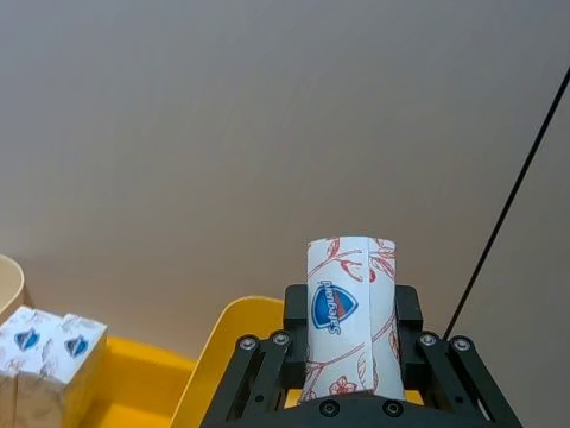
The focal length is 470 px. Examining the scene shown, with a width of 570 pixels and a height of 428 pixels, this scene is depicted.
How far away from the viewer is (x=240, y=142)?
1.182 ft

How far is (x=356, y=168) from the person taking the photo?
0.351m

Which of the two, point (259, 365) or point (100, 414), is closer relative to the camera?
point (259, 365)

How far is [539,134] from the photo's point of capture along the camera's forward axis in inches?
12.18

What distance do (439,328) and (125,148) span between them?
31.0 cm

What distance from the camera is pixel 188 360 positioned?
0.410 metres

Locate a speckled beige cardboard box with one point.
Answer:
(33,391)

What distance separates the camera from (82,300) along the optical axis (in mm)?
477

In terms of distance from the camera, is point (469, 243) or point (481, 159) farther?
point (469, 243)

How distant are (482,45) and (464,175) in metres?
0.092

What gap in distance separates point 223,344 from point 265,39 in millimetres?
252

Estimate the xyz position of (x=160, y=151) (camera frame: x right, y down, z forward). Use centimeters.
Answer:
(-9.8, -5.0, 37.8)

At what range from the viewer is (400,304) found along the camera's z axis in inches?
6.32

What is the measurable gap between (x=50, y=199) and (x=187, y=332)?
0.175 m

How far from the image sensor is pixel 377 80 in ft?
1.037

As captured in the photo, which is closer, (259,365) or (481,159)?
(259,365)

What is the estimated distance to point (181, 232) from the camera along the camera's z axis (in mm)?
413

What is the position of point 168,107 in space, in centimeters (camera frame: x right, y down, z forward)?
(-8.8, -8.0, 35.9)
